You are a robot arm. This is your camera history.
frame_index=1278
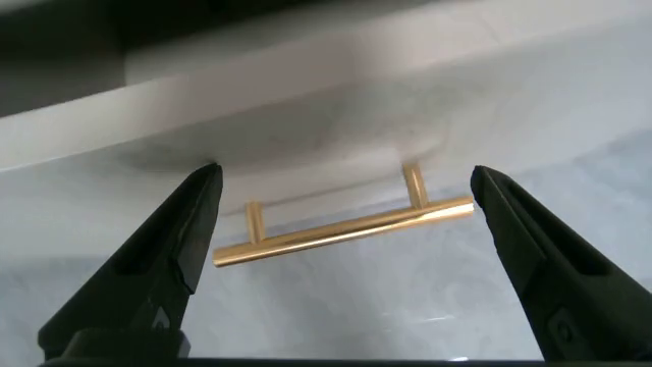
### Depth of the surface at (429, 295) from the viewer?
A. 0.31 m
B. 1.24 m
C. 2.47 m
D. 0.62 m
D

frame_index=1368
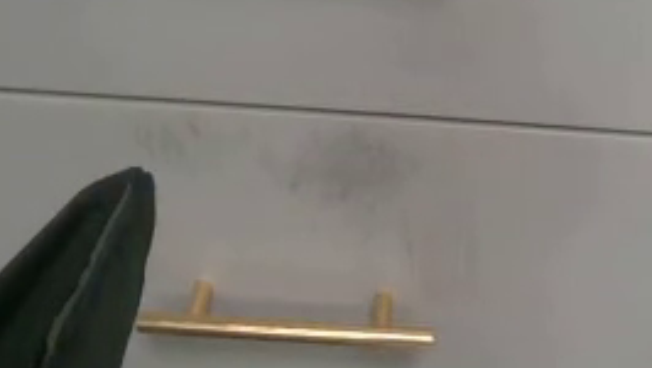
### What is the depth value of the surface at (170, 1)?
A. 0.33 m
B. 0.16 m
A

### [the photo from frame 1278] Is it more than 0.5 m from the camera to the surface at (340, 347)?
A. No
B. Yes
B

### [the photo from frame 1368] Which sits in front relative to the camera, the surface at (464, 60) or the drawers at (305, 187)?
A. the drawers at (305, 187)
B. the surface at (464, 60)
B

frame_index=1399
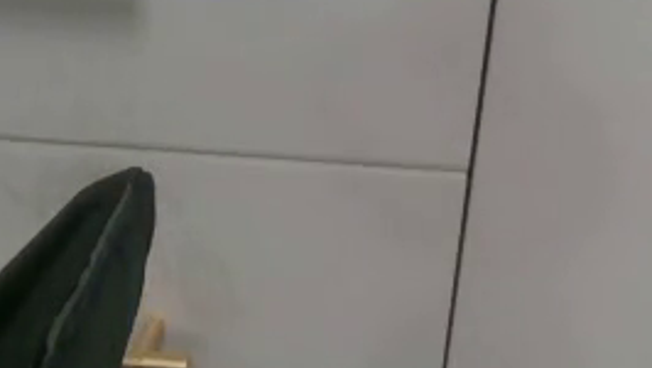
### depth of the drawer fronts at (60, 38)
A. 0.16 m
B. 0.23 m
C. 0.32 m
C

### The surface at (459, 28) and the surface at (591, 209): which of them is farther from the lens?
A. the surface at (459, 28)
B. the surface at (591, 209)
B

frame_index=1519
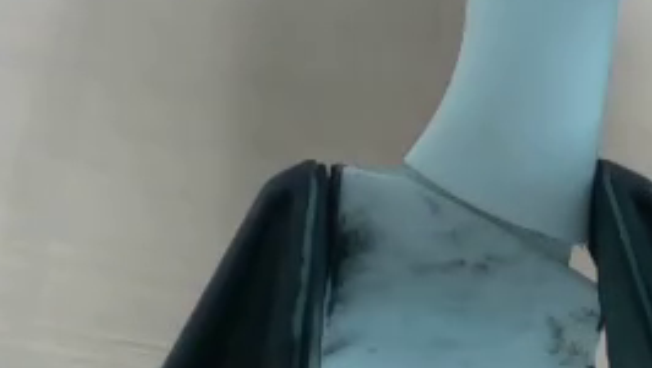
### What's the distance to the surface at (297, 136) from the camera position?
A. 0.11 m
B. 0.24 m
B

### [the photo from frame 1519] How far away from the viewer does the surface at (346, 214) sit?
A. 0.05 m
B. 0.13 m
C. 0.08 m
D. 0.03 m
B

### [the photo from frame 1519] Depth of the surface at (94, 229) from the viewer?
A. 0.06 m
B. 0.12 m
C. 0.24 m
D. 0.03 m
C

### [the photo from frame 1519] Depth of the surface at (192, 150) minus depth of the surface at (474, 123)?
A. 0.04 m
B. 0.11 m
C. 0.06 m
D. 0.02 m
B

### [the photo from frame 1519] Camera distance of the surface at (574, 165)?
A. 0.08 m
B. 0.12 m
B

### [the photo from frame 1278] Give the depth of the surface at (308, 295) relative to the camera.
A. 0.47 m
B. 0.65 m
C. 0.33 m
B

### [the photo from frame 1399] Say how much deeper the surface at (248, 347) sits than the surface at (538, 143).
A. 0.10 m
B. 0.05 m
A

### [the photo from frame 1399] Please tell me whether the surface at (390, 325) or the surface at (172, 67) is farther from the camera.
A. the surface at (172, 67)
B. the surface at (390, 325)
B

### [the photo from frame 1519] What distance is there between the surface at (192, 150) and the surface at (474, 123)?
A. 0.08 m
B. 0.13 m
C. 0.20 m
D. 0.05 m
B

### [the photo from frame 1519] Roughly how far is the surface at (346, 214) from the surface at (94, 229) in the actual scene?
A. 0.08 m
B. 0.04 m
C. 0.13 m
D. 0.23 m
C

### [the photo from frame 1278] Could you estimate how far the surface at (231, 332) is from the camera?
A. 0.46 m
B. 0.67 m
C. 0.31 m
B

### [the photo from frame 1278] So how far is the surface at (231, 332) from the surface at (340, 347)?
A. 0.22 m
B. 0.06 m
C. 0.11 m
A

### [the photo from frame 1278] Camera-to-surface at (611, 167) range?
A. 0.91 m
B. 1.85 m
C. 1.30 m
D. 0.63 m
D

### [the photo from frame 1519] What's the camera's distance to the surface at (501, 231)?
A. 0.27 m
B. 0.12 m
B

